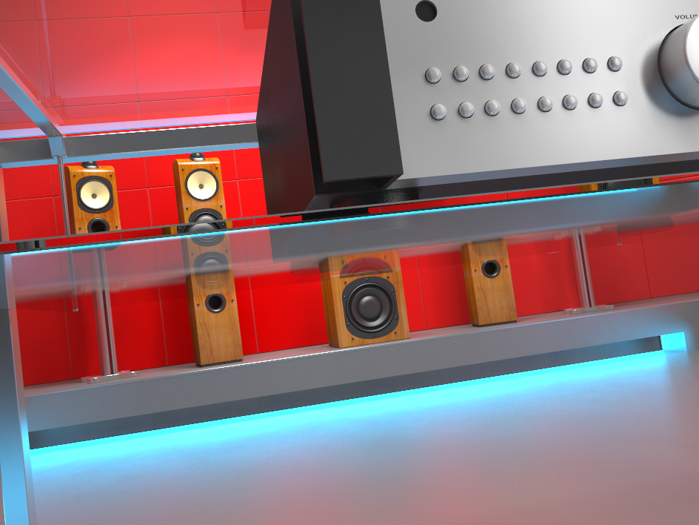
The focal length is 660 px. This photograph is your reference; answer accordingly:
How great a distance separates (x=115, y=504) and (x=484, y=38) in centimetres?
175

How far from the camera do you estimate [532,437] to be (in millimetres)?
1891

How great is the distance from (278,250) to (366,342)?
2.86 meters

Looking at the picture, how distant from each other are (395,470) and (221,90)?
1.28m

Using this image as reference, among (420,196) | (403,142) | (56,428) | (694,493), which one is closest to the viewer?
(403,142)

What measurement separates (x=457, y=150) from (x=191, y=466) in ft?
6.58

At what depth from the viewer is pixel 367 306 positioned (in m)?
3.22

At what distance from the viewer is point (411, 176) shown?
32 cm

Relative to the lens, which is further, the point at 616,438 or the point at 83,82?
the point at 616,438

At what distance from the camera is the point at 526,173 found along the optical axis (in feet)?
1.15

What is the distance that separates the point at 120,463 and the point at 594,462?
1.60m

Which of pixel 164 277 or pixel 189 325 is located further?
pixel 189 325

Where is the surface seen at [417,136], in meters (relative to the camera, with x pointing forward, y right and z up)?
(0.32, 0.03, 0.06)

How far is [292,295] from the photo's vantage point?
378cm

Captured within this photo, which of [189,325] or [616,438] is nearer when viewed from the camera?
[616,438]

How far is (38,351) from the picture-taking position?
3.51m

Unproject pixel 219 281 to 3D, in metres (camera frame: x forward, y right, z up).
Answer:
(0.57, -0.11, -0.02)

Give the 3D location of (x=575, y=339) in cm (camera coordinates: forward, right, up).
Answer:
(322, 111, -38)

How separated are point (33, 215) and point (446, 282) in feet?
7.74

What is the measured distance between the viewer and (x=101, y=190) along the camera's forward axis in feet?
10.3

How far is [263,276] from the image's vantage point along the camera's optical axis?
0.59 meters

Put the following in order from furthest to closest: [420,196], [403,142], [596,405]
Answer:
[596,405], [420,196], [403,142]

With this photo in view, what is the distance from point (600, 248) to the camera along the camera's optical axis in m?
4.15
